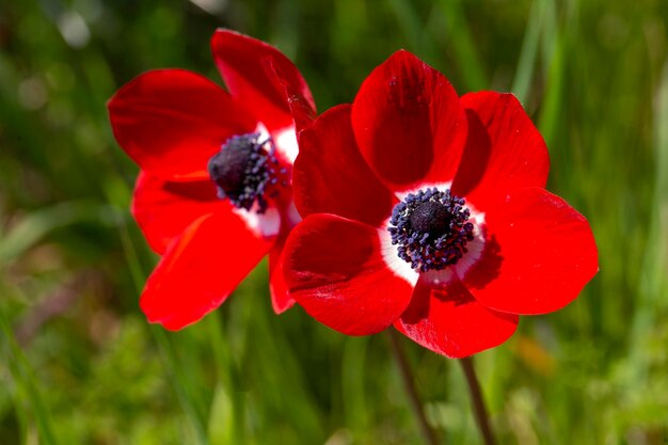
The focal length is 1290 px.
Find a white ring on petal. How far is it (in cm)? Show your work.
Pixel: (460, 264)
Edge pixels: (384, 258), (484, 231)
Span in pixels = √((484 − 384)² + (258 − 231)²) = 104 px
Physical span ≈ 1.7 cm
Depth = focal length × physical span ÷ span in pixels = 1290 × 1.7 ÷ 104 = 21.1 cm
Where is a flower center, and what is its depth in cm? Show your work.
Pixel: (431, 228)
Edge pixels: (397, 247), (468, 210)
Span in pixels = √((468 − 397)² + (247 − 210)²) = 80 px
Physical span ≈ 1.3 cm
Depth = focal length × physical span ÷ span in pixels = 1290 × 1.3 ÷ 80 = 21.0 cm
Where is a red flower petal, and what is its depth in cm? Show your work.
Pixel: (175, 122)
Edge pixels: (110, 118), (255, 126)
Span in pixels = √((255 − 110)² + (126 − 118)²) = 145 px
Physical span ≈ 2.7 cm
Depth = focal length × physical span ÷ span in pixels = 1290 × 2.7 ÷ 145 = 24.0 cm
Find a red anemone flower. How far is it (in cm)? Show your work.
Pixel: (431, 216)
Edge pixels: (299, 143), (576, 292)
Span in pixels = √((576 − 299)² + (292 − 143)²) = 315 px
Physical span ≈ 5.1 cm
Depth = focal length × physical span ÷ span in pixels = 1290 × 5.1 ÷ 315 = 20.9 cm
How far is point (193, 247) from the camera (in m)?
0.227
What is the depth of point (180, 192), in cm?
24.2
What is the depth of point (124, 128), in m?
0.238
